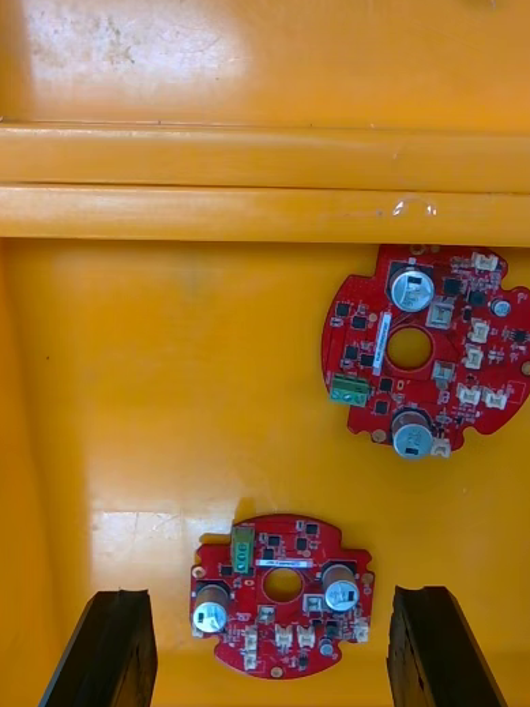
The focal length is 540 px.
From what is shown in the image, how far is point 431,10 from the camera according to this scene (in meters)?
0.194

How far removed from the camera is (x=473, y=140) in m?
0.147

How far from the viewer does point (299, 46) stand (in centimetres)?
19.8

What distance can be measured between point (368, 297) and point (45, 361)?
144 mm

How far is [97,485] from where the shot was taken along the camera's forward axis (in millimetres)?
260

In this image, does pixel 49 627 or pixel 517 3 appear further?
pixel 49 627

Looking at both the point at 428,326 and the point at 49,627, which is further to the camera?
the point at 49,627

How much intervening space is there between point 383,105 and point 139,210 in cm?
11.0

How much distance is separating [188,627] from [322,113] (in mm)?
262

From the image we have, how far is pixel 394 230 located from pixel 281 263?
7.5cm

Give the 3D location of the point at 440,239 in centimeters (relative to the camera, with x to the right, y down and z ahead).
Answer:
(5.2, -3.4, 15.7)

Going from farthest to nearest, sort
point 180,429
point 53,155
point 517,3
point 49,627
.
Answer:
point 49,627 > point 180,429 > point 517,3 > point 53,155

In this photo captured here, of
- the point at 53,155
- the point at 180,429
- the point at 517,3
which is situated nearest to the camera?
the point at 53,155

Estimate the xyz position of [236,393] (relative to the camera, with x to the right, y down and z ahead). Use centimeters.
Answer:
(-1.3, 1.8, 24.3)

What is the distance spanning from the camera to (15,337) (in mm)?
234

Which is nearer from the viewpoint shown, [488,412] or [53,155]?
[53,155]

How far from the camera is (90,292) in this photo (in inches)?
9.03

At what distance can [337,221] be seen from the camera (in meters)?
0.155

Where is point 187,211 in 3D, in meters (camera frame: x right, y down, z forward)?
(-0.022, -0.041, 0.155)

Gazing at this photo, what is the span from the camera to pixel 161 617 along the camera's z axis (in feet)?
0.941

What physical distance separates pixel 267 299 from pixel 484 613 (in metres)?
0.208

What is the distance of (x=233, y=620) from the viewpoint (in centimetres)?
27.3

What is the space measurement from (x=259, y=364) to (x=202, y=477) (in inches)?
2.52
